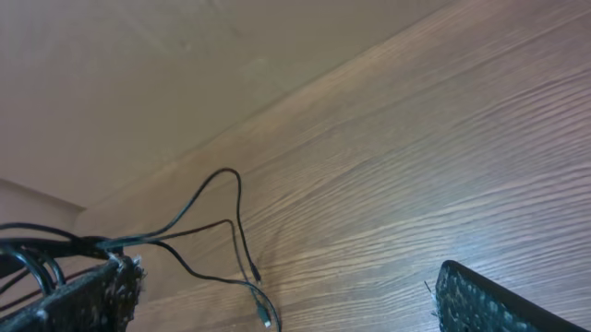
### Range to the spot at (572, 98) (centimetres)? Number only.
38.3

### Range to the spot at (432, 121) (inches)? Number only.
18.7

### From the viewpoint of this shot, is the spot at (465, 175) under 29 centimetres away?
no

